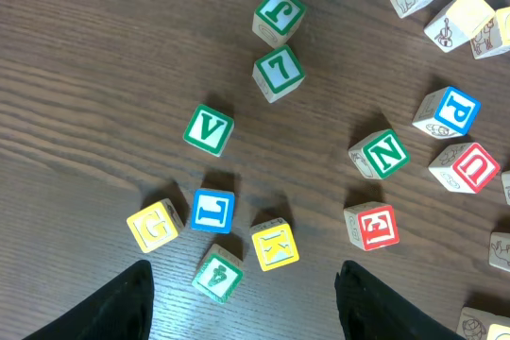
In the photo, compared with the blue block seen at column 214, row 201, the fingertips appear lower.
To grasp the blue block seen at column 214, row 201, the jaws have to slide left.
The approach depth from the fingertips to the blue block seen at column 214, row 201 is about 127 millimeters.
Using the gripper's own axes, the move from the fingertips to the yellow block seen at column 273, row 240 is 23 millimeters to the right, 78 millimeters down and 116 millimeters forward.
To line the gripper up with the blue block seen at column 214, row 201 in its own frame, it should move 21 millimeters to the left and 51 millimeters down.
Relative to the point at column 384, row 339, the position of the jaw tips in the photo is higher.
